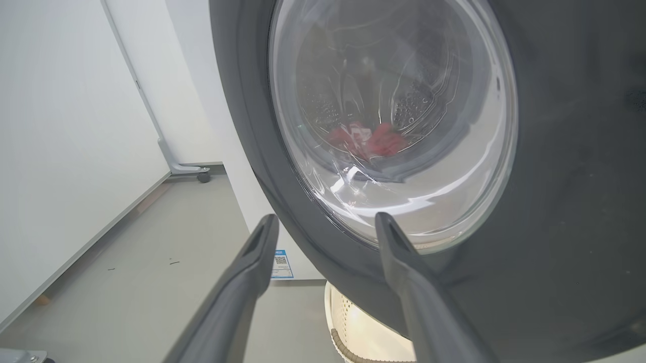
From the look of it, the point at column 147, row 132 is 0.995 meters from the camera.
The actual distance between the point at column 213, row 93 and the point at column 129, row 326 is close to 0.585 meters.
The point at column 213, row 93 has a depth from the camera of 0.365 meters.
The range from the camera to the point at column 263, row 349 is 0.489 meters.
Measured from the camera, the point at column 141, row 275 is 0.702 meters away.
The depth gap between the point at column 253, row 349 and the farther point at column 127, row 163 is 0.414 meters.
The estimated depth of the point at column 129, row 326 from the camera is 0.560 meters.
